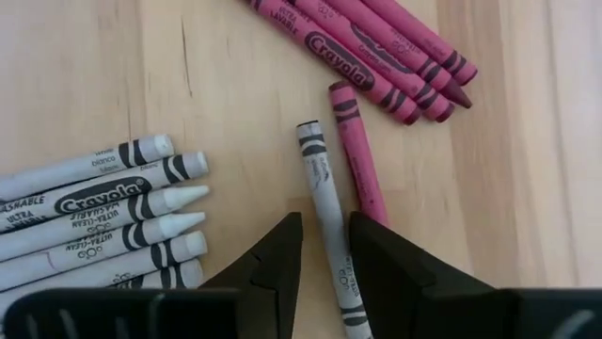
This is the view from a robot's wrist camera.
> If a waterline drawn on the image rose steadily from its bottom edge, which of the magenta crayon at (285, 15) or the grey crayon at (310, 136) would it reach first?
the grey crayon
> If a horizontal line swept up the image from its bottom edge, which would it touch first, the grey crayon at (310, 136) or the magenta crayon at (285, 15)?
the grey crayon
